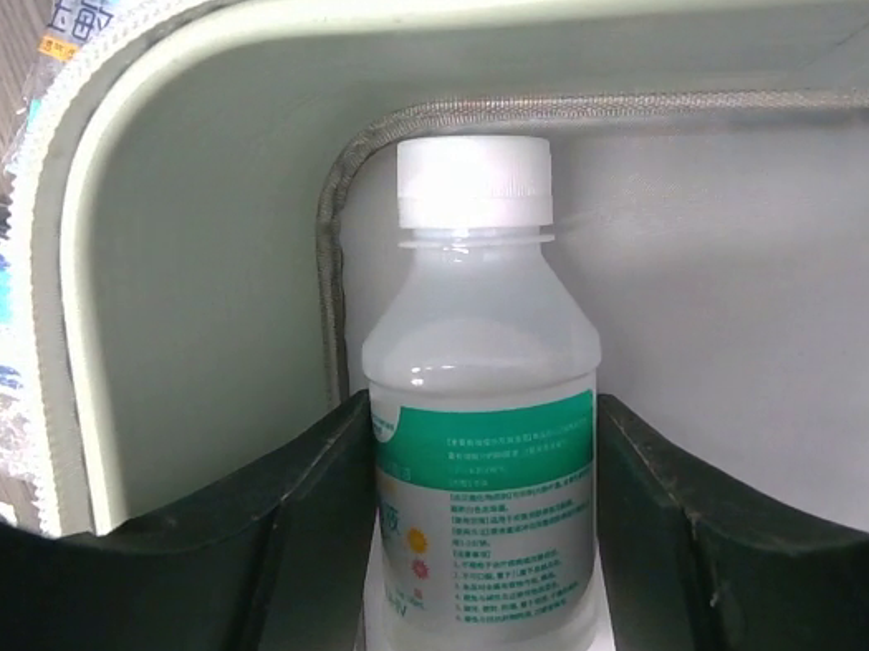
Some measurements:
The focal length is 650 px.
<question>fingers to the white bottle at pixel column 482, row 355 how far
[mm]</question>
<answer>36 millimetres</answer>
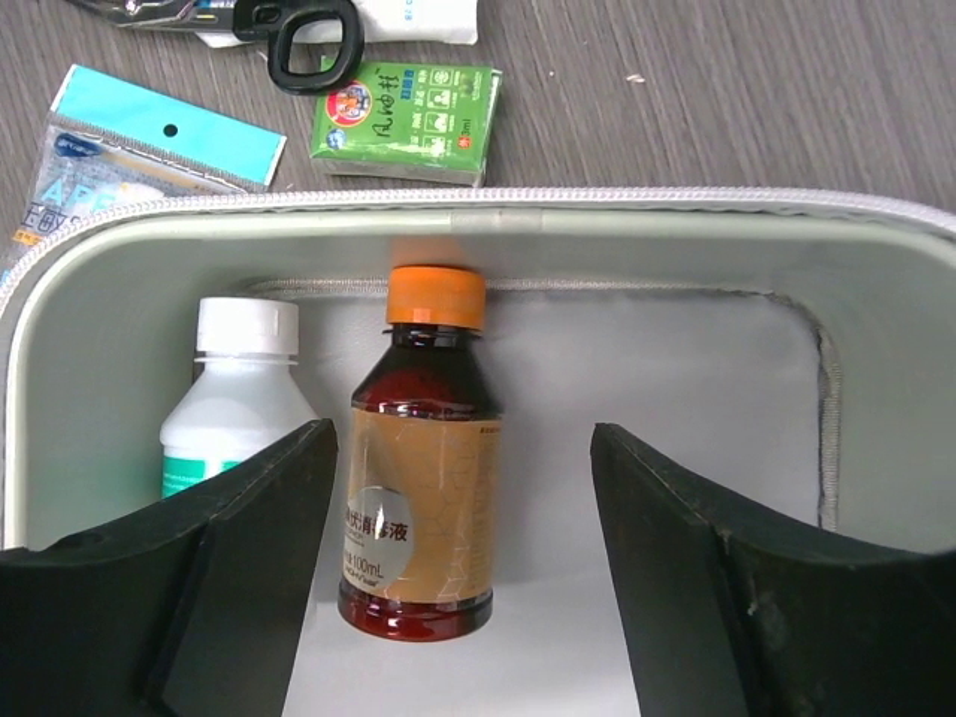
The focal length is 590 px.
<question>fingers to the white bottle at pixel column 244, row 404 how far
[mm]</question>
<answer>62 millimetres</answer>
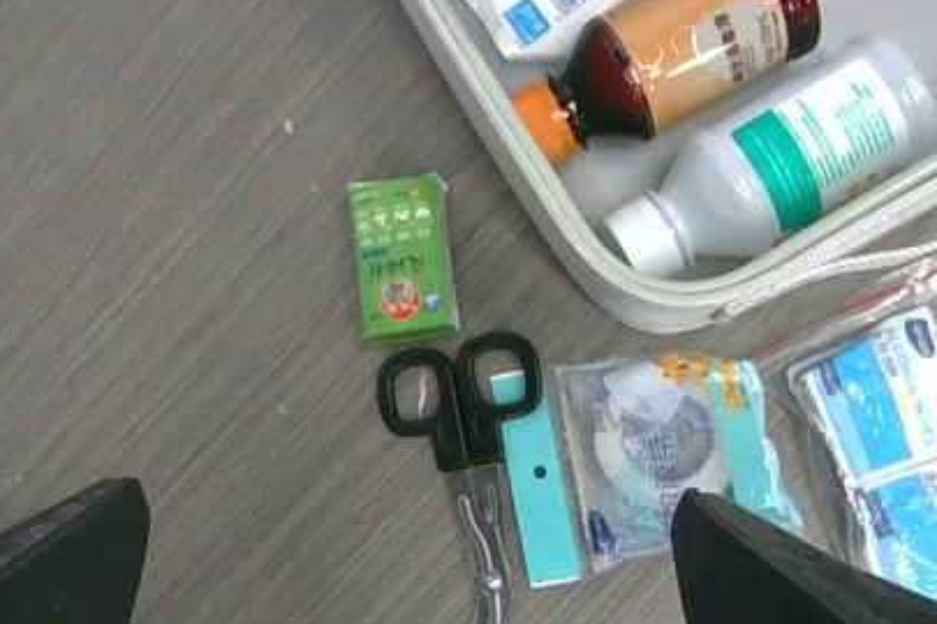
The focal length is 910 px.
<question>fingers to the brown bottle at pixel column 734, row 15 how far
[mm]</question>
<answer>212 millimetres</answer>
